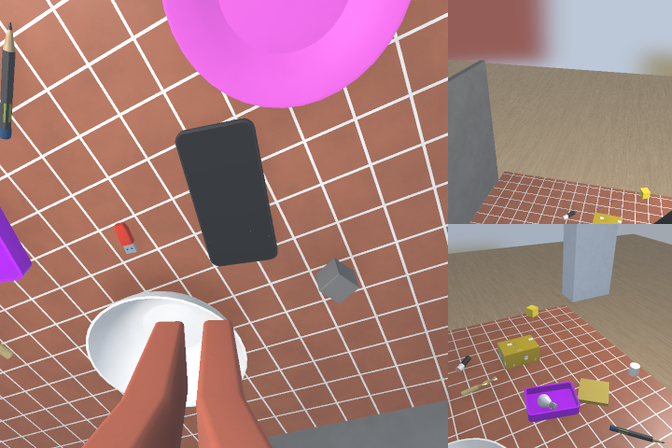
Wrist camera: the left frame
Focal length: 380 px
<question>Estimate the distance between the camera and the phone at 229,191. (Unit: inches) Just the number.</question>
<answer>14.4</answer>
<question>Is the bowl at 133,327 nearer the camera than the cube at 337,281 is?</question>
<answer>no</answer>
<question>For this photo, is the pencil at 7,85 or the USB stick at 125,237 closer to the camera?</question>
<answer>pencil</answer>
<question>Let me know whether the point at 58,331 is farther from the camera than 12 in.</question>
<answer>yes</answer>
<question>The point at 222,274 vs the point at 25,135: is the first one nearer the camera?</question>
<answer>no</answer>
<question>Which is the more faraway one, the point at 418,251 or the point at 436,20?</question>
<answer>point at 418,251</answer>
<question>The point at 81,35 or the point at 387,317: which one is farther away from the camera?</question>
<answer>point at 387,317</answer>
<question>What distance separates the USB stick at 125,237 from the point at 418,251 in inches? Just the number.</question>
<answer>12.1</answer>
